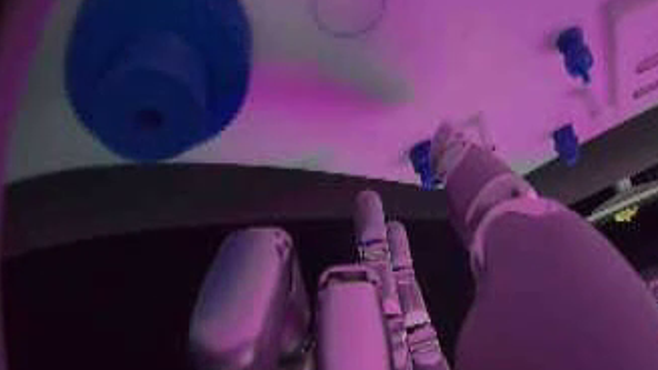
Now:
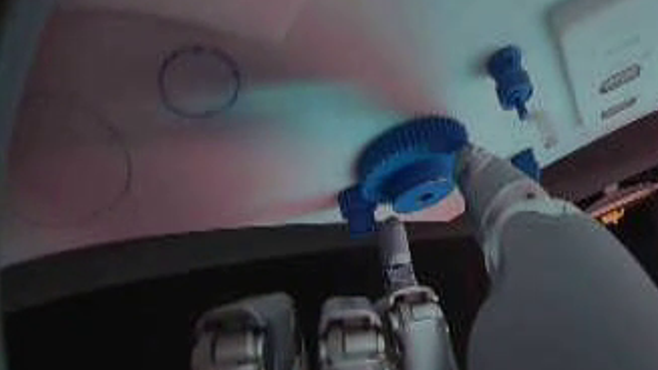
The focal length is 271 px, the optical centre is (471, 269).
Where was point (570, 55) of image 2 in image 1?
[618, 39]
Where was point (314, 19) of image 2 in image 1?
out of view
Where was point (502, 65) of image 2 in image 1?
[568, 42]
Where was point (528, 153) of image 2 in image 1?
[568, 129]
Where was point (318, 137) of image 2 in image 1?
[417, 86]
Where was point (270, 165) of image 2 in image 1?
[368, 107]
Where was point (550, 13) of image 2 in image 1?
[606, 5]
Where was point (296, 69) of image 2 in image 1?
[426, 16]
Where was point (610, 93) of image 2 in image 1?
[644, 73]
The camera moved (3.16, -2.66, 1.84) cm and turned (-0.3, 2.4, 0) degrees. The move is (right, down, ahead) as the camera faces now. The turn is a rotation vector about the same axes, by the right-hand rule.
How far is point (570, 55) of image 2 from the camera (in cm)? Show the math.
In image 1: (618, 39)
Lens distortion: too large to triangulate
Depth by eye ≈ 9.3 cm
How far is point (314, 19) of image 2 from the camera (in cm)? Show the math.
In image 1: out of view, so can't triangulate
Depth by eye ≈ 5.1 cm
